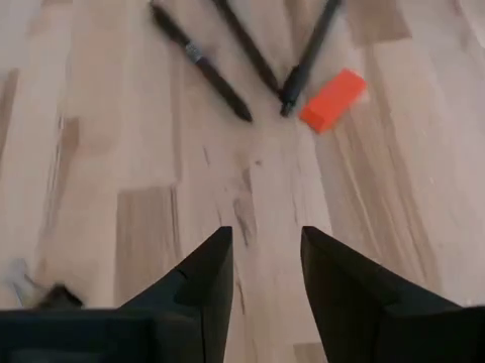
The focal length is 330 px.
Query: In the real world, how wide is the red eraser at <332, 99>? (in cm) Reply in plain English.
Result: Probably around 2.2 cm.
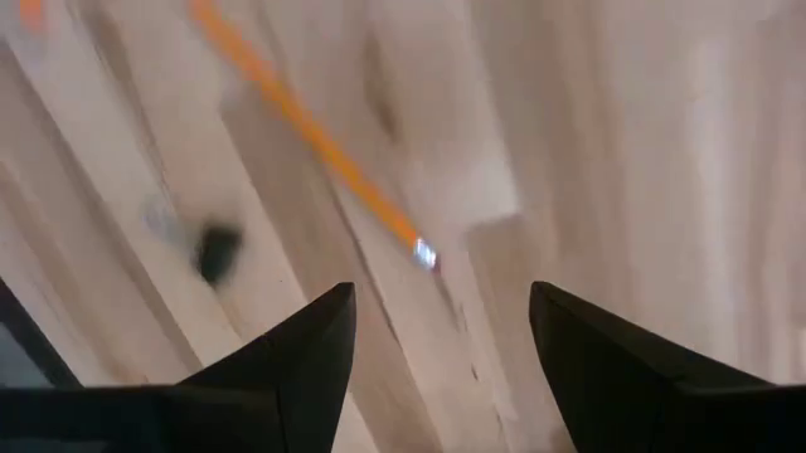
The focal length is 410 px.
Query: In the real world, how wide is the black clip at <217, 252>? (in cm) Reply in plain English.
Result: Probably around 2.1 cm.
